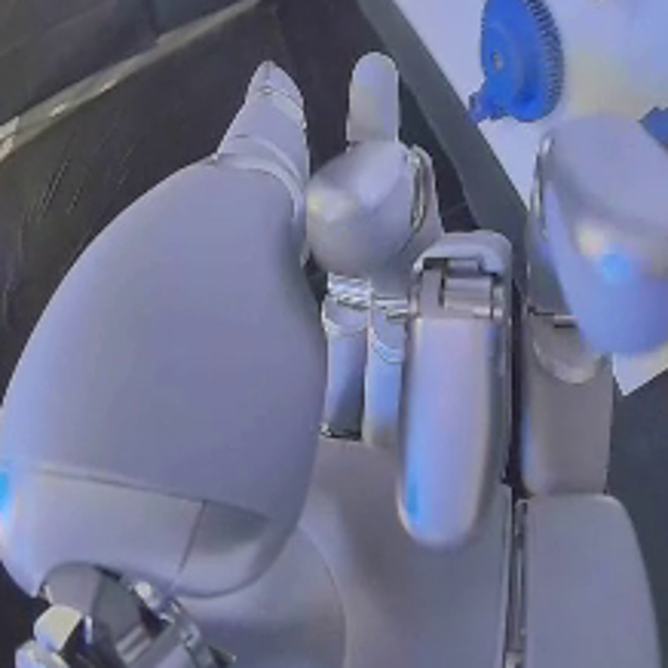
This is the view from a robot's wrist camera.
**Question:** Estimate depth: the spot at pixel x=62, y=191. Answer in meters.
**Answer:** 0.982 m or so.

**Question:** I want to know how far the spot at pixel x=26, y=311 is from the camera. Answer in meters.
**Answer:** Depth: 0.887 m.

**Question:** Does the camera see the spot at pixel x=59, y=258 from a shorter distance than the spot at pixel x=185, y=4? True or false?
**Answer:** True

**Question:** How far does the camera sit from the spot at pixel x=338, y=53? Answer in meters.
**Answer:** Looks like 0.951 m.

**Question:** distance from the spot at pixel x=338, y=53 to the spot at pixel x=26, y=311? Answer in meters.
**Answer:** 0.983 m

